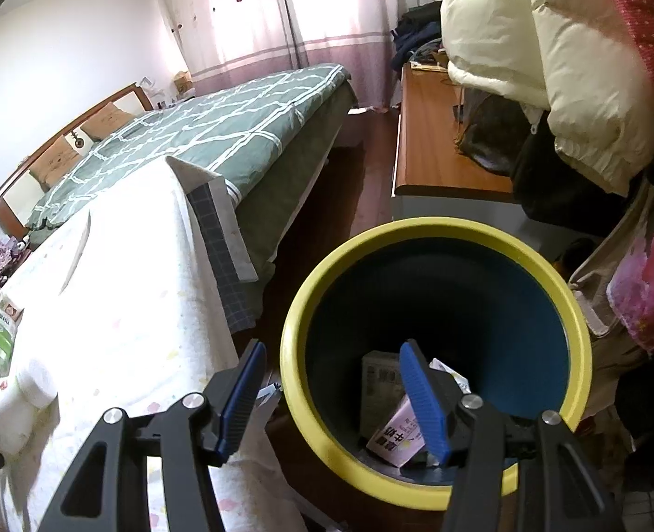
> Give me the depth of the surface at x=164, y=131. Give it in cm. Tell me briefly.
Roughly 142.8 cm from the viewpoint.
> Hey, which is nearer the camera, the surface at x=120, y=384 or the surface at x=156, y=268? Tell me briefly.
The surface at x=120, y=384 is nearer.
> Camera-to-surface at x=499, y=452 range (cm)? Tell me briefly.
Estimated at 4.9 cm.
